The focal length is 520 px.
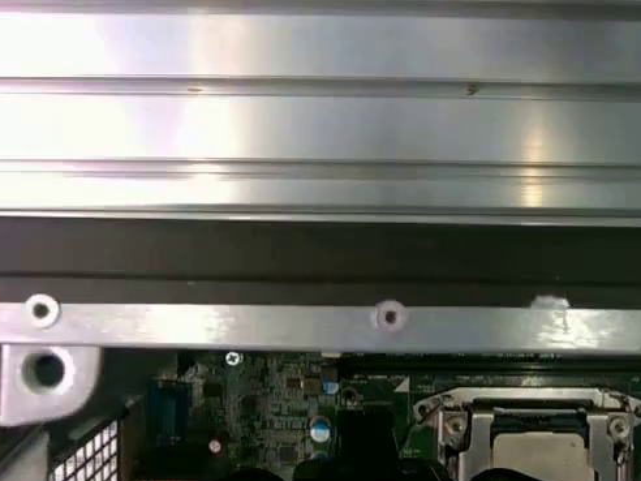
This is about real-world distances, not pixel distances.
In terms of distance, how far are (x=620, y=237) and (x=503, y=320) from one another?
0.067 feet

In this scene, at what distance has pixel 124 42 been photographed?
0.249m

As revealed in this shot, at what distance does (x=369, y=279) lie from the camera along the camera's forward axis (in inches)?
2.90

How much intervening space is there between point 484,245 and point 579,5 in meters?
0.233

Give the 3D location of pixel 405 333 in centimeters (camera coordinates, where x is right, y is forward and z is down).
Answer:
(1.2, 7.4, 1.3)

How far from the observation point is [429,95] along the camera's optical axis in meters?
0.250

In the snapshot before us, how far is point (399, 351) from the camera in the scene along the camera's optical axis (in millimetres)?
74

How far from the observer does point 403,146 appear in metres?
0.251

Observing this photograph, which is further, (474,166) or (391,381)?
(474,166)

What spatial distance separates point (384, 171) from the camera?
251 mm

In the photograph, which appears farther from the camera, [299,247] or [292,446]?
[292,446]

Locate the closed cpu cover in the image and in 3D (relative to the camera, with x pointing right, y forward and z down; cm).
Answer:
(529, 406), at (8.9, 21.8, 7.1)

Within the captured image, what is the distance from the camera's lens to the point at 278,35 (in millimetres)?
248

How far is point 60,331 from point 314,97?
19.7cm

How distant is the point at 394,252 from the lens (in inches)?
2.88

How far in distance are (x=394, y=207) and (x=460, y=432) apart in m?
0.104

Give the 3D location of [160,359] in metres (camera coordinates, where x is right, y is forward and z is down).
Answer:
(-0.050, 0.164, 0.037)

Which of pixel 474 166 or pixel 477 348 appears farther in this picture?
pixel 474 166
